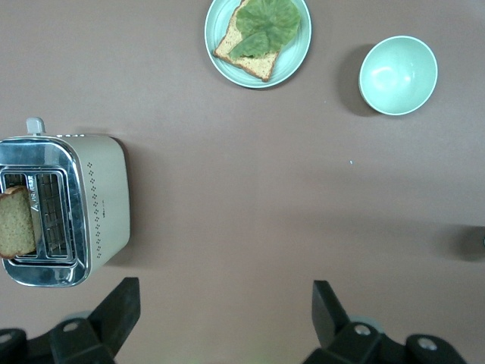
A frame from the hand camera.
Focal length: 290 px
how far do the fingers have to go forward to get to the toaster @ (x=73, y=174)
29.3 cm

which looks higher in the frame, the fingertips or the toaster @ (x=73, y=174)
the toaster @ (x=73, y=174)

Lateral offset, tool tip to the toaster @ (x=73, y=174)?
left: 25.6 cm

